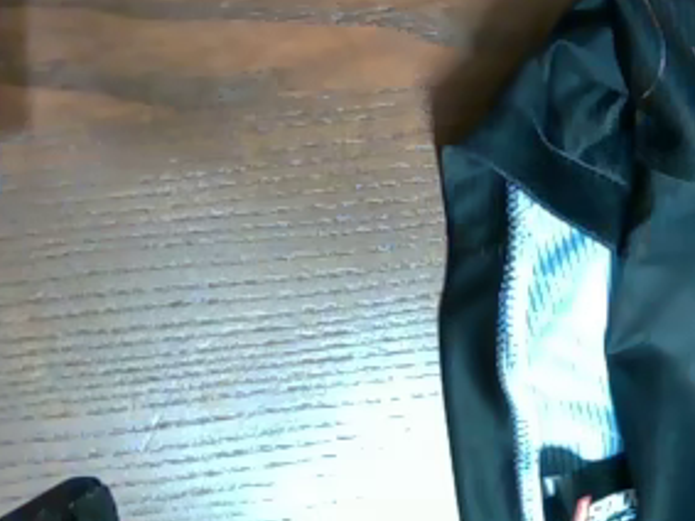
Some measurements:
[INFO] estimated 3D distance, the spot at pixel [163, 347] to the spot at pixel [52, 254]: 1.3 inches
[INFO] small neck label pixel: [590, 514]
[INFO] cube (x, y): not visible
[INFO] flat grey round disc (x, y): not in this picture
